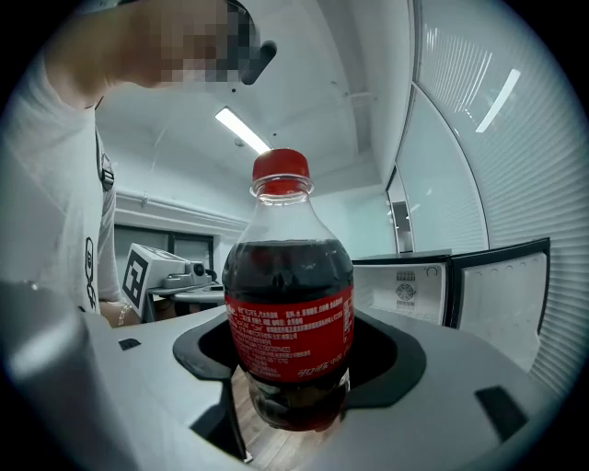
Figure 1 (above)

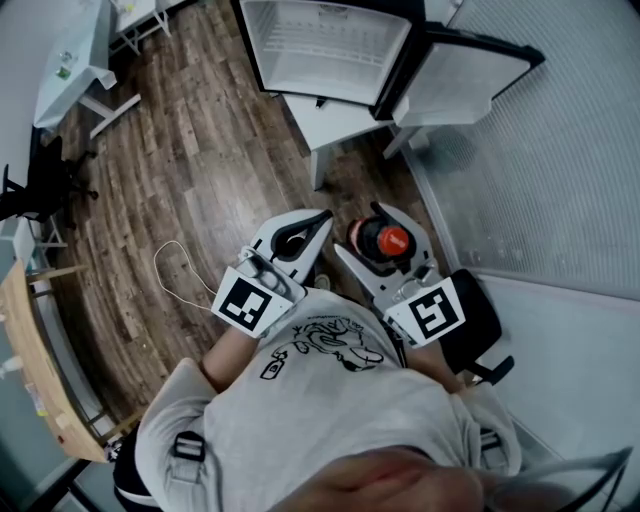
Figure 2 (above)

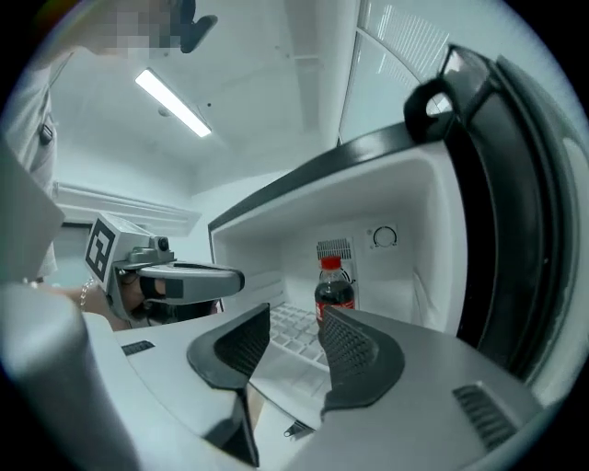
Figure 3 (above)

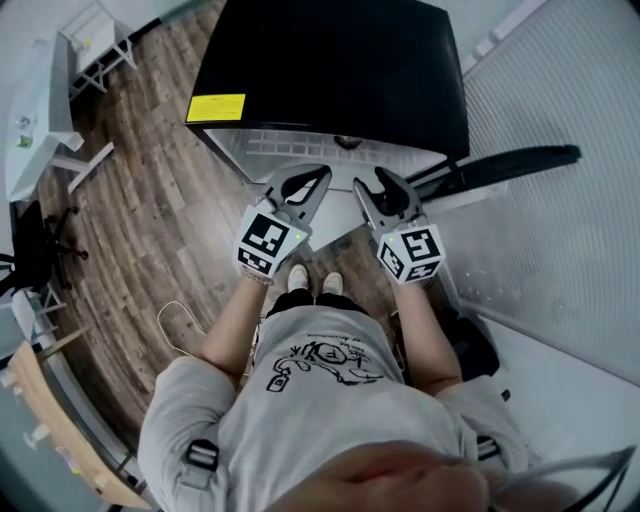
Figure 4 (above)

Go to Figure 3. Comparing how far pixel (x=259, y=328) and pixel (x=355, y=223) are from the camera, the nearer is pixel (x=259, y=328).
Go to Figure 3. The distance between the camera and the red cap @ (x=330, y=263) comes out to 0.19 m.
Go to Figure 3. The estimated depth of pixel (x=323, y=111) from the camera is 1.67 m.
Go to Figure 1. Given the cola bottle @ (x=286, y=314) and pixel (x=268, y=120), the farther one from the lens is pixel (x=268, y=120).
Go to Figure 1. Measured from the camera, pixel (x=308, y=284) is 0.06 m away.
